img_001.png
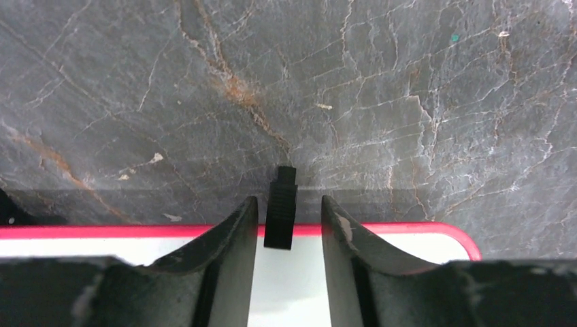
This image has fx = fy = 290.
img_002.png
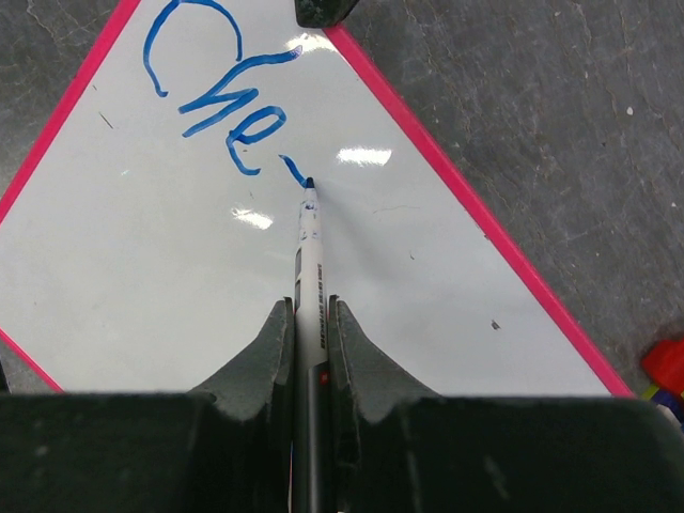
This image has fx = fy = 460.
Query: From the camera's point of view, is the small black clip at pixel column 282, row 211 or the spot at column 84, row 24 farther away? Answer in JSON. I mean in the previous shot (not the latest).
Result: {"value": "small black clip at pixel column 282, row 211"}
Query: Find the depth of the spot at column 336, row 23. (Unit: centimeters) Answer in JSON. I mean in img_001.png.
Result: {"value_cm": 10.5}
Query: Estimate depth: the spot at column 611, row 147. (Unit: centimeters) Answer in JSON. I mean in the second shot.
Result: {"value_cm": 42.8}
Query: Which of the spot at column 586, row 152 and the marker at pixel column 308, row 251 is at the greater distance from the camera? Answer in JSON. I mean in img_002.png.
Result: {"value": "spot at column 586, row 152"}
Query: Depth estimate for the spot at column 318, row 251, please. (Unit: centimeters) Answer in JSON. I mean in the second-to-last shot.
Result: {"value_cm": 16.6}
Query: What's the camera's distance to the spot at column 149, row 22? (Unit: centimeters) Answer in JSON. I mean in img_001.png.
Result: {"value_cm": 10.3}
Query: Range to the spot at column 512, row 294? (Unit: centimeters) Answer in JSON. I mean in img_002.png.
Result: {"value_cm": 17.6}
